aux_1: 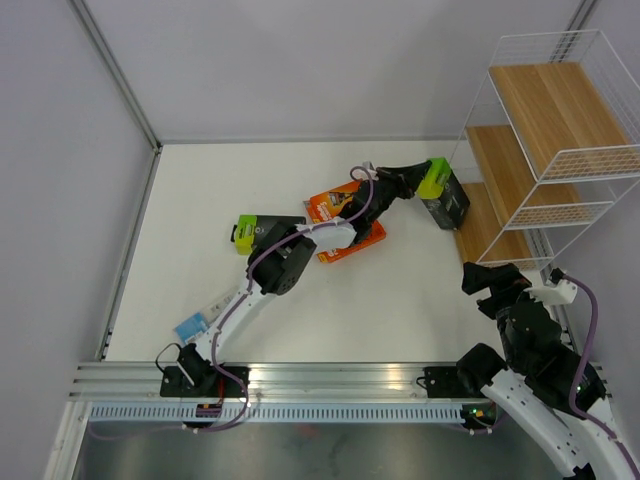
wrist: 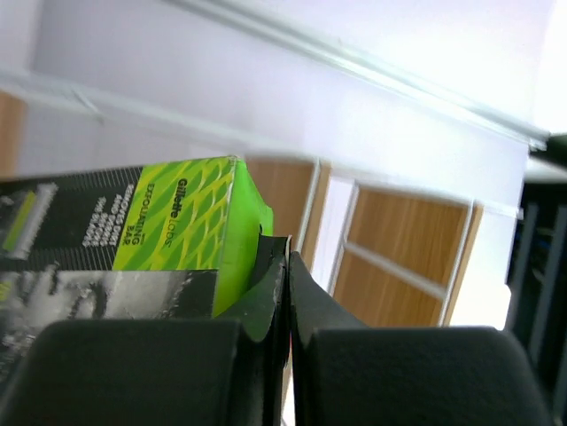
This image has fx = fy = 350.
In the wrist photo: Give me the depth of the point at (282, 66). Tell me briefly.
53.4 centimeters or so.
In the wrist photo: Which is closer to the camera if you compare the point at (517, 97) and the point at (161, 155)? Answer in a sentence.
The point at (161, 155) sits closer.
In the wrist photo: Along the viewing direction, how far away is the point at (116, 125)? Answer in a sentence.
That's 42.7 centimeters.
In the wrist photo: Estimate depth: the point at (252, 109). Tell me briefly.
52.3 centimeters, roughly.
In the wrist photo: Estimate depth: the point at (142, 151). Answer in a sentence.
It's about 44.1 centimeters away.
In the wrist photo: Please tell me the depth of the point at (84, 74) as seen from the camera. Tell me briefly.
41.8 centimeters or so.
